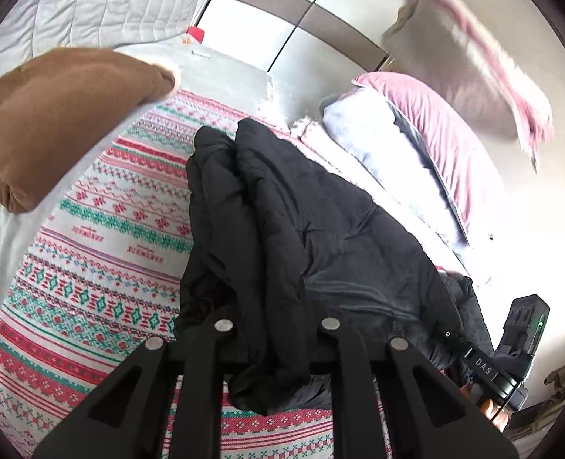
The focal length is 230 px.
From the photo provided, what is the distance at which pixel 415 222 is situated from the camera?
62.1 centimetres

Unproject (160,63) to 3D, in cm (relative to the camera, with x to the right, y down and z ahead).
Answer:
(-22.0, -30.3, 28.6)

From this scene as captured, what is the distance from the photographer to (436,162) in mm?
534

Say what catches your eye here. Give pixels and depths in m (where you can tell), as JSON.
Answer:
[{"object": "knitted-pattern blanket", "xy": [100, 258], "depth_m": 0.196}, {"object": "black puffer jacket", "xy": [303, 232]}, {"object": "brown garment", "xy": [63, 114]}]

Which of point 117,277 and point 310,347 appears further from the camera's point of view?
point 117,277

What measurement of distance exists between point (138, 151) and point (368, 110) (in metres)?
0.578

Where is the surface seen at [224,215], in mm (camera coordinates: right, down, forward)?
(-35, -9, 135)

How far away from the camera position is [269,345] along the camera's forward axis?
86 mm

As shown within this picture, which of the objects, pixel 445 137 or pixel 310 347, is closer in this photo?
pixel 310 347

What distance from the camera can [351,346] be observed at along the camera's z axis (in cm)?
7.1

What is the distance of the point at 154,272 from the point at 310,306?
20.1 centimetres

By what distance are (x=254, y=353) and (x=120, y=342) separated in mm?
182

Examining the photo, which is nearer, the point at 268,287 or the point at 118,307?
the point at 268,287

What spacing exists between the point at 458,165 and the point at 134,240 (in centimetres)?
81.9

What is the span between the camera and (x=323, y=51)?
57.47 inches

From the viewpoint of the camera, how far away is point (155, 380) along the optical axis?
5.1 cm

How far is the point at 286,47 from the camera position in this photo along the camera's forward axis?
57.23 inches

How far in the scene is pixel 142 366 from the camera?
0.054m
